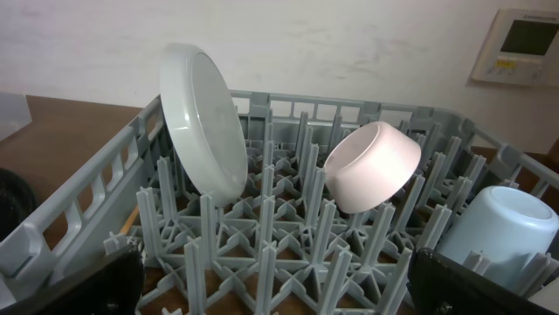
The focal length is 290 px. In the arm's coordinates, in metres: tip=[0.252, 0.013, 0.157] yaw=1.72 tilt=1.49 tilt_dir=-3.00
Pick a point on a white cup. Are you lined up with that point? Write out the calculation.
White cup: at (505, 227)
Going straight down, the gripper lands: below the image
Error right in the image: about 0.193 m
Error up in the image: about 0.107 m
Image right, in the arm's axes = (cos(yaw), sin(yaw)) = (cos(1.72), sin(1.72)) = (-0.149, 0.989)
Image up, in the arm's axes = (-sin(yaw), cos(yaw)) = (-0.989, -0.149)
Move = error right * image right + error up * image up = 0.193 * (-0.149, 0.989) + 0.107 * (-0.989, -0.149) = (-0.135, 0.175) m
Target = tip + move = (0.252, 0.013) + (-0.135, 0.175) = (0.117, 0.188) m
Length of the move = sqrt((-0.135)^2 + 0.175^2) = 0.221 m
Lined up (within 0.02 m)? 0.221 >= 0.02, so no
